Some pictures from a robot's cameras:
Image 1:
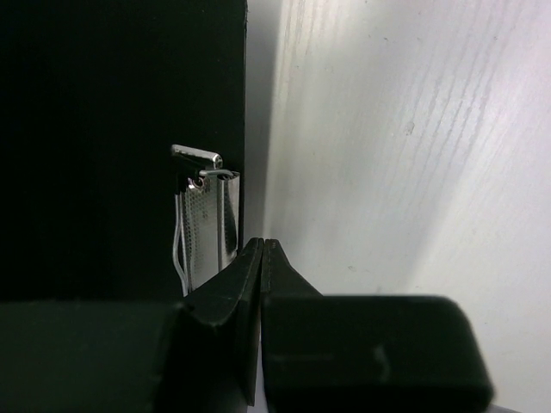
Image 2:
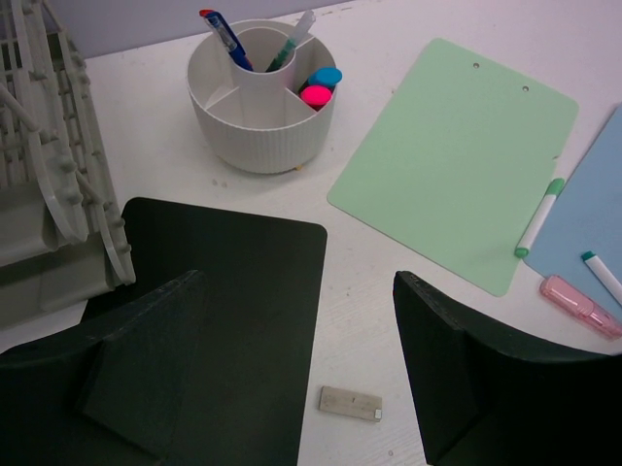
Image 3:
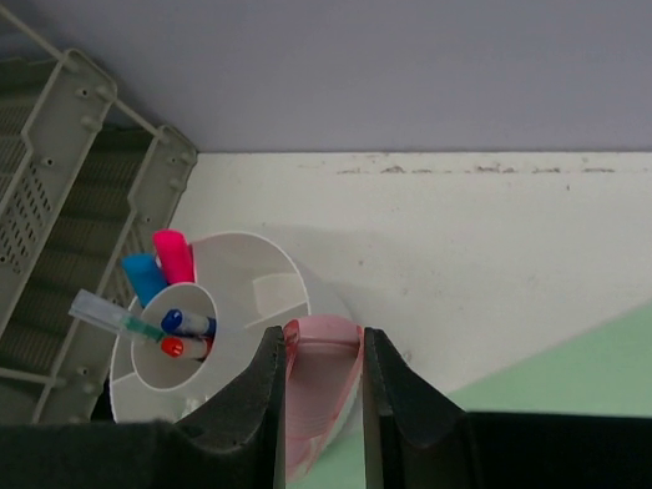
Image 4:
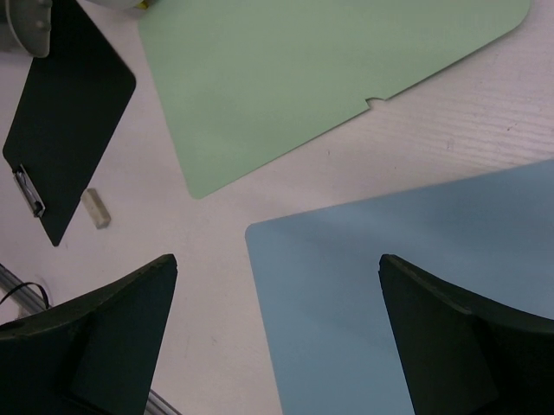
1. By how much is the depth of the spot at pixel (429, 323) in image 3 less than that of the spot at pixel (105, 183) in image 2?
0.055 m
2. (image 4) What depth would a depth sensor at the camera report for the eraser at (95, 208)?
roughly 0.433 m
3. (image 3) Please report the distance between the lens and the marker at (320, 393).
roughly 0.152 m
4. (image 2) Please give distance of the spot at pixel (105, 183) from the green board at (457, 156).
roughly 0.393 m
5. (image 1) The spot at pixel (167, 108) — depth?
roughly 0.145 m
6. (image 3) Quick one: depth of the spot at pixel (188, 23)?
roughly 0.337 m
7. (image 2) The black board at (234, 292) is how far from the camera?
roughly 0.371 m
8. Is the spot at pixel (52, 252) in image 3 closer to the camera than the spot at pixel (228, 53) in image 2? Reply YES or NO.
NO
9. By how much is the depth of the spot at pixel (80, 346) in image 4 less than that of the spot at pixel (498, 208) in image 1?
0.070 m
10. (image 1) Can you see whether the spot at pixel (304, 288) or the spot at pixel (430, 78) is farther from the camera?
the spot at pixel (430, 78)
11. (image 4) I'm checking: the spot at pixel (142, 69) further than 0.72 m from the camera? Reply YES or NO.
NO
